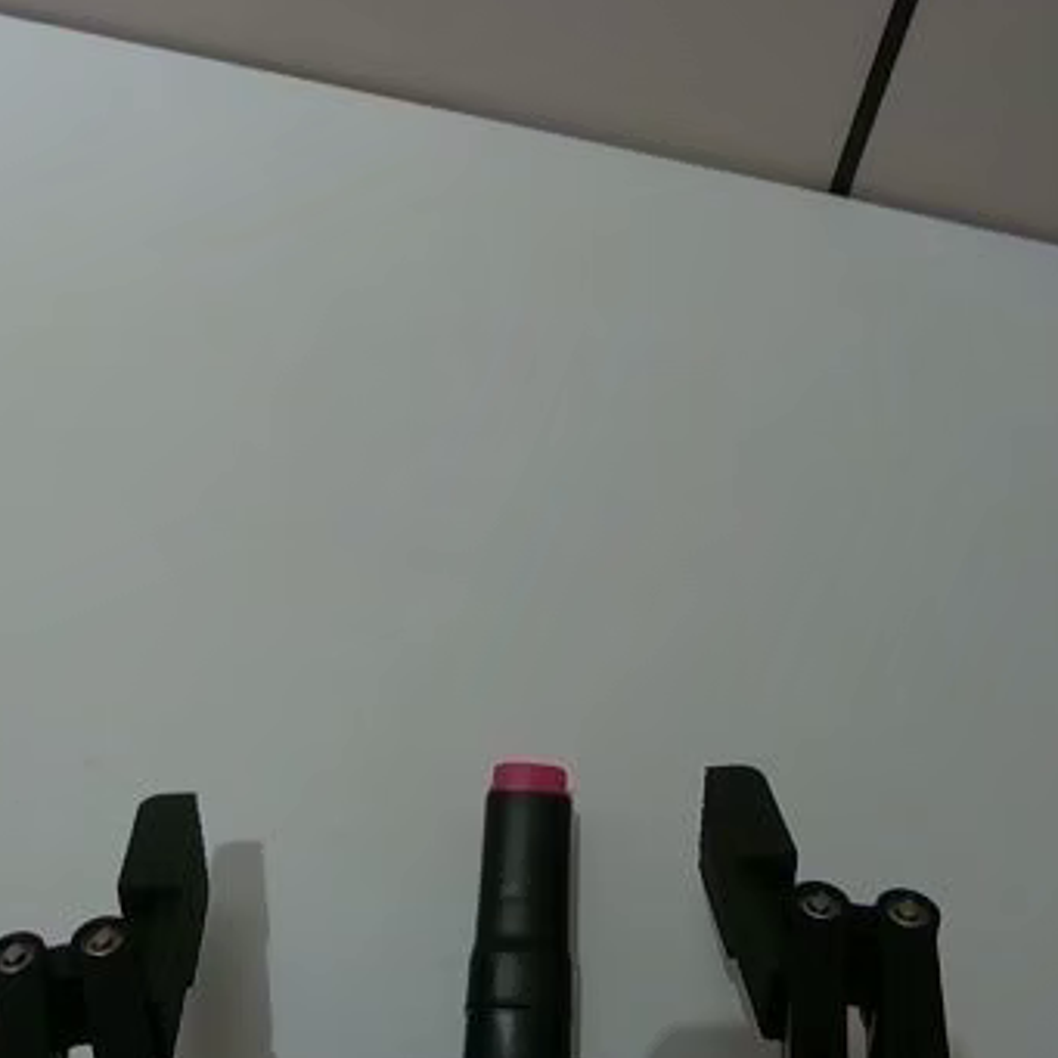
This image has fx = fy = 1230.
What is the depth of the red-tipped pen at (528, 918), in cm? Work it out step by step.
Physical size ~ 1.6 cm
Opposite edges: (476, 918), (575, 918)
Apparent size = 575 - 476 = 99 px
Depth = focal length * physical size / apparent size = 1230 * 1.6 / 99 = 19.9 cm
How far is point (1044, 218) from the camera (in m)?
0.28
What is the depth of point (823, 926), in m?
0.14
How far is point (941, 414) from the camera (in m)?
0.27
